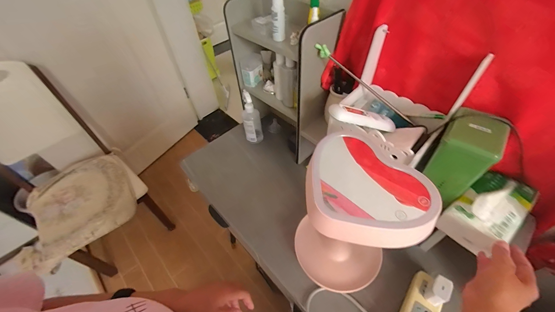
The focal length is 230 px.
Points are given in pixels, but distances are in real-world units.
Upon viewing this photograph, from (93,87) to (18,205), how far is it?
765mm

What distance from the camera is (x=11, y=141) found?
1.023 m

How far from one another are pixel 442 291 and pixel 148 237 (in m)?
1.460

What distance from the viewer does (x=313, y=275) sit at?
51.2cm

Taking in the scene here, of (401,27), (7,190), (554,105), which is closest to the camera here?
(554,105)

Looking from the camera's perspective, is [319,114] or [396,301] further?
[319,114]

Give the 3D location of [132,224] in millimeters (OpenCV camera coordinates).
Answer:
(-848, 401, 1370)

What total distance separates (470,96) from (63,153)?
62.96 inches

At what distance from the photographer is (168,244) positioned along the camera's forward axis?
4.664ft

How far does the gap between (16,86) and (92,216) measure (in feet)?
1.970

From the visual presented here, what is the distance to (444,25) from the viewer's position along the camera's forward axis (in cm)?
36.0

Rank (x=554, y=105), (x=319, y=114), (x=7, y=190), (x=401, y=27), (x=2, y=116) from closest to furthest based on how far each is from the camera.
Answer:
(x=554, y=105)
(x=401, y=27)
(x=319, y=114)
(x=2, y=116)
(x=7, y=190)

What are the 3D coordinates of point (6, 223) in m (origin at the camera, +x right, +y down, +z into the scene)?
(-1.322, 0.329, 1.142)

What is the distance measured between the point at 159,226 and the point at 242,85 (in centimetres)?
110.7

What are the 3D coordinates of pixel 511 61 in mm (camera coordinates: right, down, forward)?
(330, -134, 330)

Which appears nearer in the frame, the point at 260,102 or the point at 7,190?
the point at 260,102

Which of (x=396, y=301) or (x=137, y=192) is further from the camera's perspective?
(x=137, y=192)

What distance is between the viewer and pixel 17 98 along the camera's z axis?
3.196 ft

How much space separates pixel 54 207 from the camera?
1081 mm

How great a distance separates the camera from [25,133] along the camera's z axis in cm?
103.9

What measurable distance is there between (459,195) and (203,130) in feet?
6.349

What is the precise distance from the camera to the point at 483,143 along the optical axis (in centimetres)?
34.1

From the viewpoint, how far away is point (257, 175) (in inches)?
31.65
